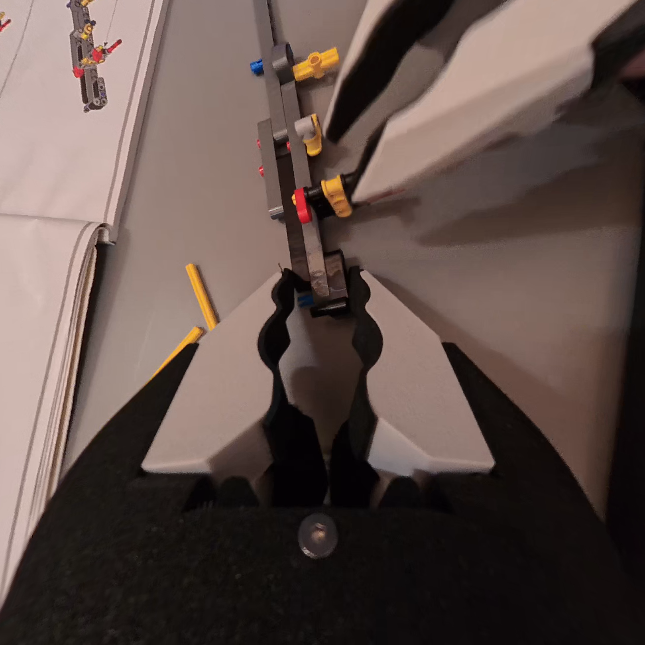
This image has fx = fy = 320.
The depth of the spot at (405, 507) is 5.7 centimetres.
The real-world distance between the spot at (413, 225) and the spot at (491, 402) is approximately 9.8 centimetres.
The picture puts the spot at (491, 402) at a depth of 7.7 centimetres.
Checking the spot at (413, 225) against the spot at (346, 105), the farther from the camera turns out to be the spot at (413, 225).
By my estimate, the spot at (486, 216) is 14.5 centimetres from the camera.
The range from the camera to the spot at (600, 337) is 13.2 centimetres.
